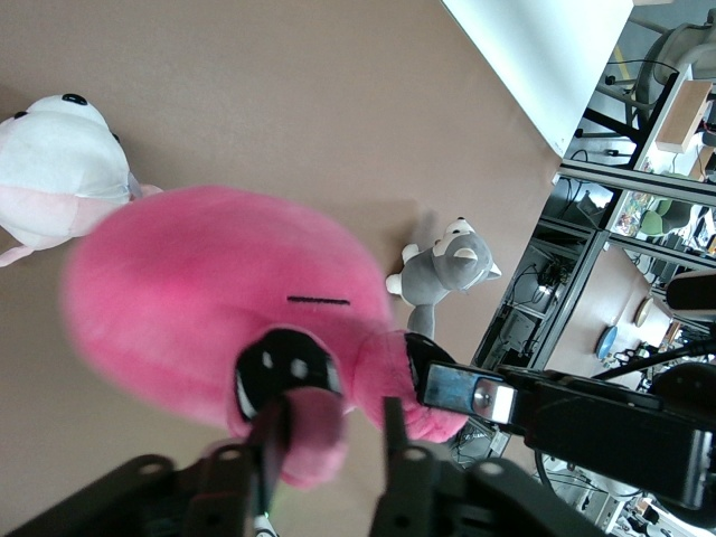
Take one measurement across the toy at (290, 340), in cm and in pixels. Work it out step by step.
True size ≈ 25.0 cm
Edge pixels: (96, 229), (453, 433)
Size in the image = sqrt((453 - 96)^2 + (433 - 229)^2) = 411 px
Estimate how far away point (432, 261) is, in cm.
80.3
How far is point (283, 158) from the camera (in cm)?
61.2
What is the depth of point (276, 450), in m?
0.141
